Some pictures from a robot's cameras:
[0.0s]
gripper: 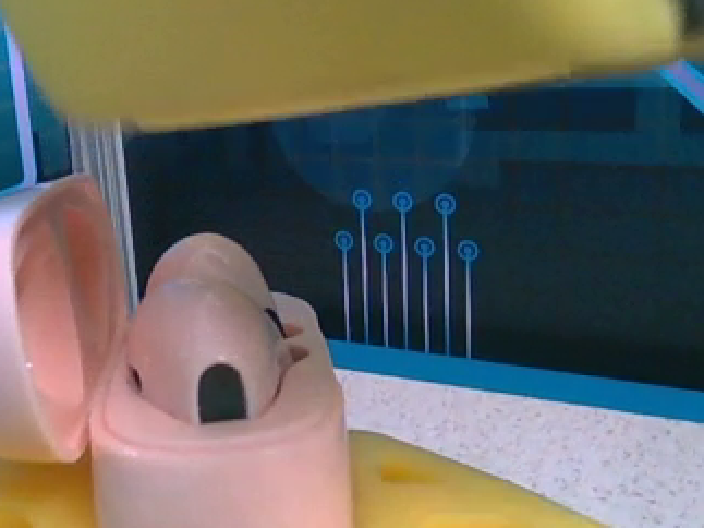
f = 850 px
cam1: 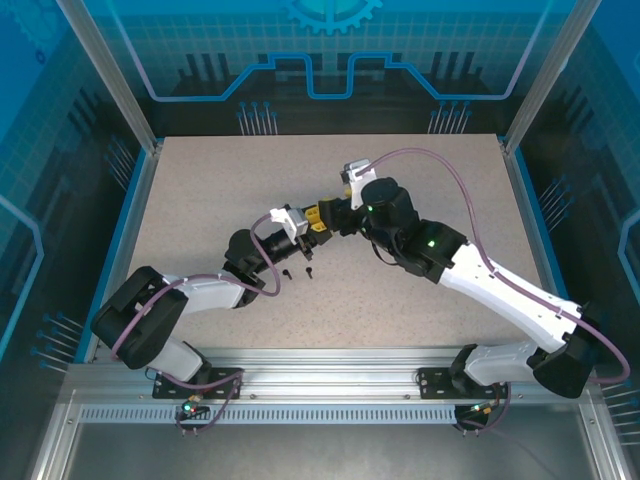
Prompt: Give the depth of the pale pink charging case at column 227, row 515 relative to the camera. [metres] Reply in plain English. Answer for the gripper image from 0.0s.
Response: 0.058 meters or so.

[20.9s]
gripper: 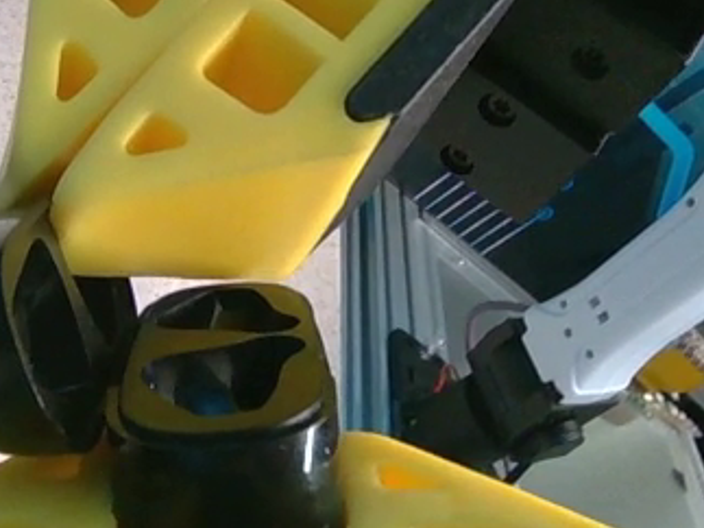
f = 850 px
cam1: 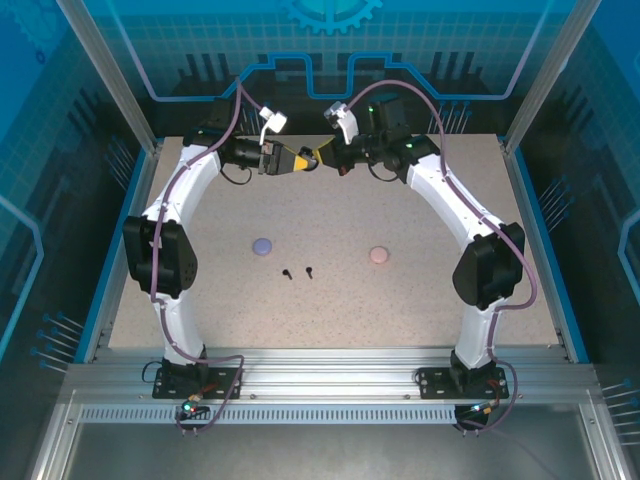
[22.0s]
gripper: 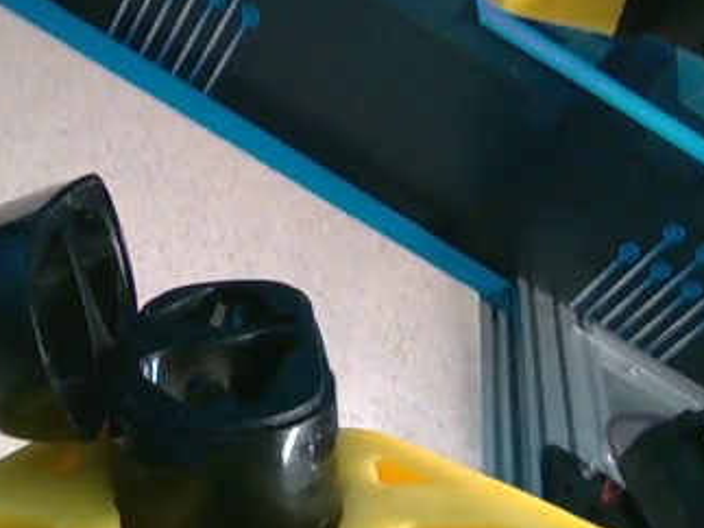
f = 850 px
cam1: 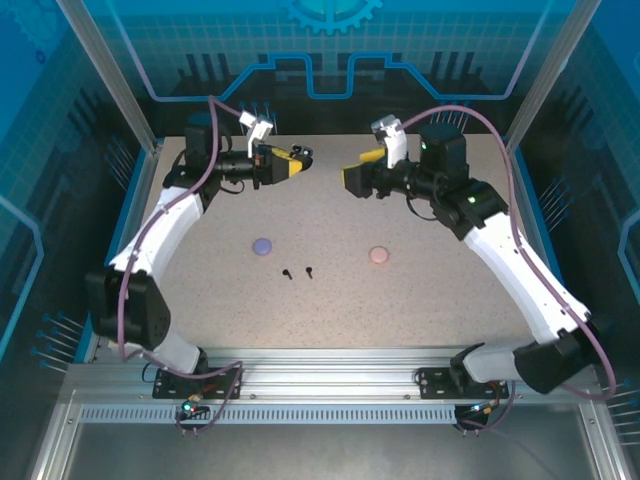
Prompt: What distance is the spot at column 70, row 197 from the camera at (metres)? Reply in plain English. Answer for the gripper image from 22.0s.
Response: I'd estimate 0.090 meters.

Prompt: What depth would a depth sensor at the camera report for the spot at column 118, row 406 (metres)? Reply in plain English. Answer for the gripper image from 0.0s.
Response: I'd estimate 0.063 meters.

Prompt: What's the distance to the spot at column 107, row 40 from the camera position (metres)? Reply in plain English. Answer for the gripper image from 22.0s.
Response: I'd say 0.792 meters.

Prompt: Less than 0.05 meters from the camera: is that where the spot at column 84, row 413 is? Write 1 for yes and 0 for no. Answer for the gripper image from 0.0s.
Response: 0

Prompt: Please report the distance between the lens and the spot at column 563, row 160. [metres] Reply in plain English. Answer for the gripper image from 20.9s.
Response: Roughly 0.148 meters from the viewpoint.

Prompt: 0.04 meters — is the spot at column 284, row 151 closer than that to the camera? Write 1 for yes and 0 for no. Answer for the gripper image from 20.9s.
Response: 0

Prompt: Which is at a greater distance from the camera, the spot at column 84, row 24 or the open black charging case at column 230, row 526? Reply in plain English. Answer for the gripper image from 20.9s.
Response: Looks like the spot at column 84, row 24.

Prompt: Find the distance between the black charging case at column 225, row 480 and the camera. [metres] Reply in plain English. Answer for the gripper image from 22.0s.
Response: Roughly 0.067 meters from the viewpoint.

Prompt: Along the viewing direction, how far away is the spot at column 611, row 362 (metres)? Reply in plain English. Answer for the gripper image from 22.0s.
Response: I'd say 0.879 meters.

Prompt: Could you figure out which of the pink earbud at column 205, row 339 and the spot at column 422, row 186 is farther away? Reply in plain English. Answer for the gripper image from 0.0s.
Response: Looks like the spot at column 422, row 186.

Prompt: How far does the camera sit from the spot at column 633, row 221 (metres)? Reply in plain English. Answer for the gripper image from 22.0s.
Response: Maybe 0.842 meters.

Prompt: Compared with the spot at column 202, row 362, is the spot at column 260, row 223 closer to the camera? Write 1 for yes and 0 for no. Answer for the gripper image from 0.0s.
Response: 0

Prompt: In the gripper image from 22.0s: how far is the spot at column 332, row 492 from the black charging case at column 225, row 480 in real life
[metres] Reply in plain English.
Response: Straight line: 0.011 meters.

